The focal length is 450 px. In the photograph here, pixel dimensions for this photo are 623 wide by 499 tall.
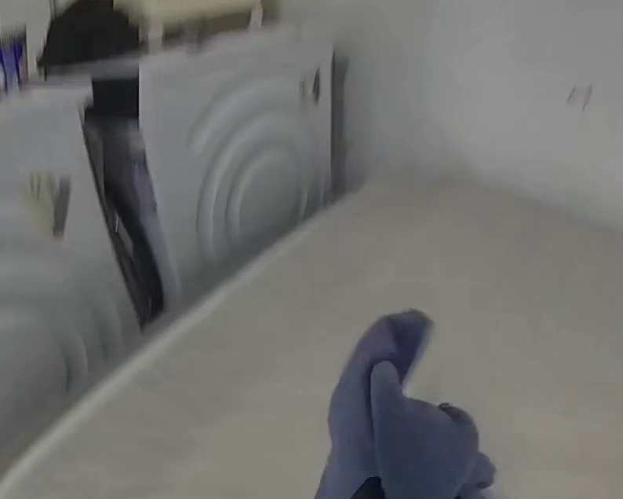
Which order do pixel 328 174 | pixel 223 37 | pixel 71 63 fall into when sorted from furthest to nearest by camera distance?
pixel 328 174 > pixel 223 37 > pixel 71 63

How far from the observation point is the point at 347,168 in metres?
1.348

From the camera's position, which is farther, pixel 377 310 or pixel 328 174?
pixel 328 174

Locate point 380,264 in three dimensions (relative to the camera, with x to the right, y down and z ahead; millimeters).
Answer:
(114, 24, 731)

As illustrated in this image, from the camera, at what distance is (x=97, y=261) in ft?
2.316

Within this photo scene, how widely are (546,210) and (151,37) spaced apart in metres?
0.959

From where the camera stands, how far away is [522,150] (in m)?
0.976

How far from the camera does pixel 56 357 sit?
0.668m

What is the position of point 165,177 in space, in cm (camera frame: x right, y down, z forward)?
(-26.1, -12.6, 77.0)

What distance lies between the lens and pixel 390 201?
0.922 m

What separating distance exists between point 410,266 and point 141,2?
81.6 cm

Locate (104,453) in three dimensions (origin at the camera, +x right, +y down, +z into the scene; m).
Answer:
(-0.258, 0.230, 0.470)

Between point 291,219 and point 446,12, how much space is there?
0.634 metres

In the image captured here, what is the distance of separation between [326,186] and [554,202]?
600 mm

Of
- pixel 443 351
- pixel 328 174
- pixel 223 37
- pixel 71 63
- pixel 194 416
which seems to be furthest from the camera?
pixel 328 174

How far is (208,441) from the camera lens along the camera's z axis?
47.6 centimetres

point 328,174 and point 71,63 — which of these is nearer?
point 71,63

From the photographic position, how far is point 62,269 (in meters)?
0.651

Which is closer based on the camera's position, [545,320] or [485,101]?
[545,320]

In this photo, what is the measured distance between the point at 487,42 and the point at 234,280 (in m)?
0.770

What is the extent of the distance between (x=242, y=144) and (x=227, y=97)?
0.106 metres

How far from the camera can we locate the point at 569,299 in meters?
0.621

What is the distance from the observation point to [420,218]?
0.852 meters
